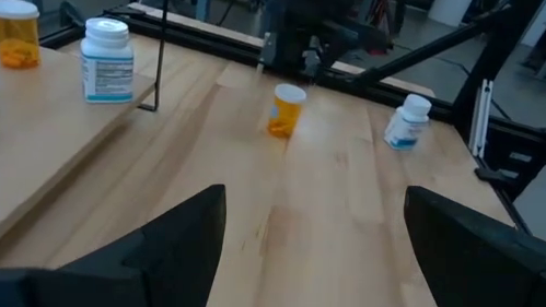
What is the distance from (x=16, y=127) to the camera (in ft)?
1.097

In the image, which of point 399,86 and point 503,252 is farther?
point 399,86

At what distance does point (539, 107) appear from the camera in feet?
11.145

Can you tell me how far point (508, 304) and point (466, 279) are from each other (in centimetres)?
1.2

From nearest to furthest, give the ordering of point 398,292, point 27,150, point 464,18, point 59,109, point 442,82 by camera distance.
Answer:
point 27,150, point 398,292, point 59,109, point 442,82, point 464,18

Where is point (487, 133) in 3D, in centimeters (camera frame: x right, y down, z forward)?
(43.5, -4.0, 69.4)

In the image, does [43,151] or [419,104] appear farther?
[419,104]

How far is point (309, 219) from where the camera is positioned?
393 mm

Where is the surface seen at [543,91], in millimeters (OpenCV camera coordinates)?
(3162, -728, 3938)

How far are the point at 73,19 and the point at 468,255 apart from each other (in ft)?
2.363

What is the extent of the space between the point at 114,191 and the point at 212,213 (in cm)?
30.5

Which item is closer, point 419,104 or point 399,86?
point 419,104

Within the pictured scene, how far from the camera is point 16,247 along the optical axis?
0.953 ft

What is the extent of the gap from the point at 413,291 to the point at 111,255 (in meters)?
0.348

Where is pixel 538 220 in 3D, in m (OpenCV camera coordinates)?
(1.588, 0.399, 2.032)

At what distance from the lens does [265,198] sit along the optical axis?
1.330ft

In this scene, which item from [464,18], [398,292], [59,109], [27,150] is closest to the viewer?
[27,150]

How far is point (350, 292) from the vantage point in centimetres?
32.8

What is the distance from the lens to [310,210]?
40.5 centimetres

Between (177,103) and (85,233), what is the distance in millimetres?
255

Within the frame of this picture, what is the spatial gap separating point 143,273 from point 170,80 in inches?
21.83

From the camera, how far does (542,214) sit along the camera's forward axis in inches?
82.20

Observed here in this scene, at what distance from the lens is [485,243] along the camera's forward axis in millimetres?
69
